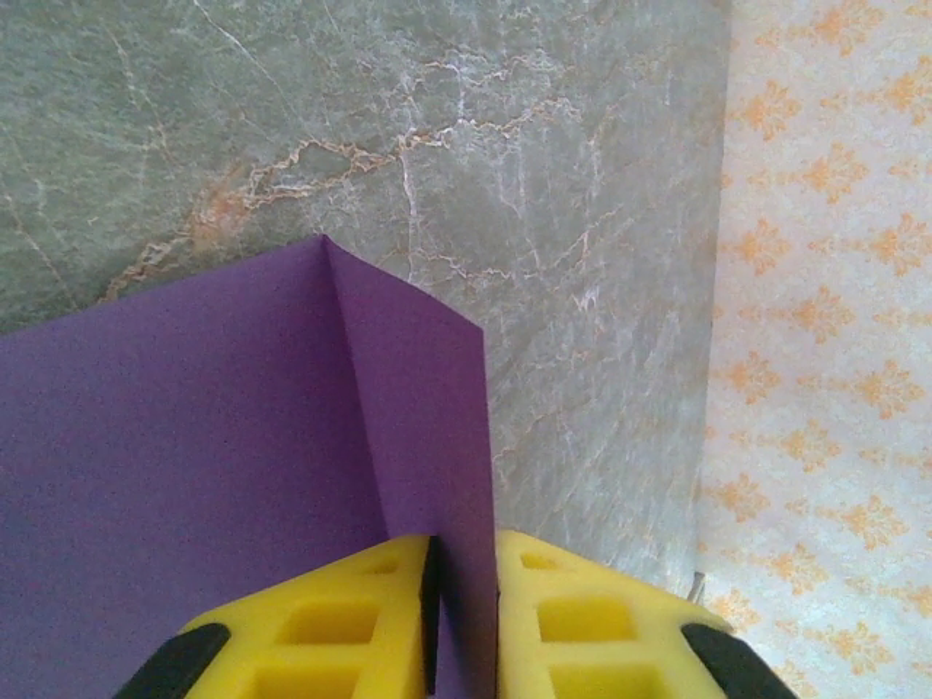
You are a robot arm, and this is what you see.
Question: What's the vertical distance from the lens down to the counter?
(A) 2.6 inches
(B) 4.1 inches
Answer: B

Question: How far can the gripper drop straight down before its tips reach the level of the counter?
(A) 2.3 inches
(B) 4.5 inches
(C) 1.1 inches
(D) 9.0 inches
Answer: A

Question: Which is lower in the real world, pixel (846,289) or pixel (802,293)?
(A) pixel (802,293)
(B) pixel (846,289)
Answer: A

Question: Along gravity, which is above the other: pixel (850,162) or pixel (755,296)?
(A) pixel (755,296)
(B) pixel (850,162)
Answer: B

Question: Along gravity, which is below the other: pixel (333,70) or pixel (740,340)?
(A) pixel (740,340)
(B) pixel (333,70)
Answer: B

